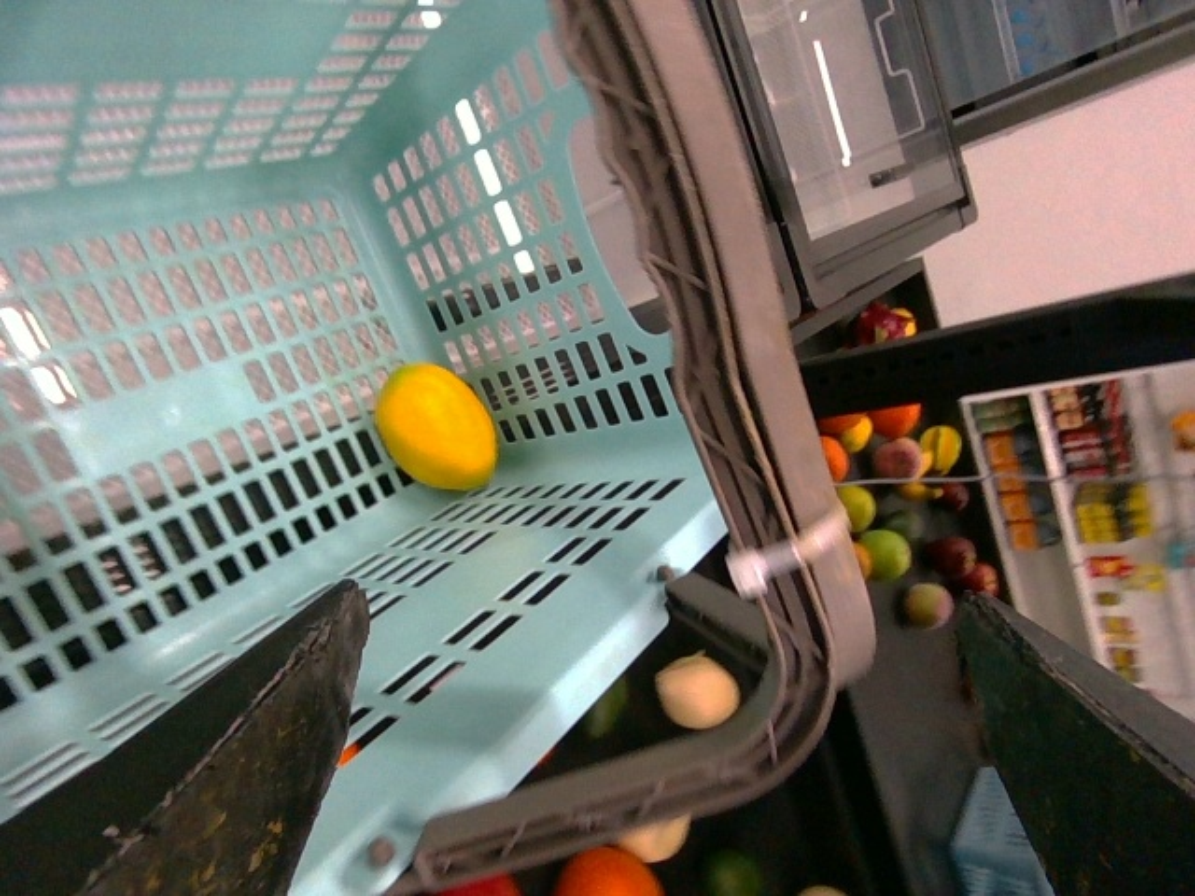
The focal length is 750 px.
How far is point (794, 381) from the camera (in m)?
0.151
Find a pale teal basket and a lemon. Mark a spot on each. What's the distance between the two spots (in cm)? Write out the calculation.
Pale teal basket: at (224, 280), depth ≈ 36.7 cm
Lemon: at (439, 426), depth ≈ 39.1 cm
Gap across the image ≈ 12.4 cm
Depth gap = 39.1 - 36.7 = 2.4 cm
Straight-line distance = √(gap across the image² + depth gap²) = √(12.4² + 2.4²) = 12.6 cm
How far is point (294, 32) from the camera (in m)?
0.285
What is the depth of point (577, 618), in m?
0.262
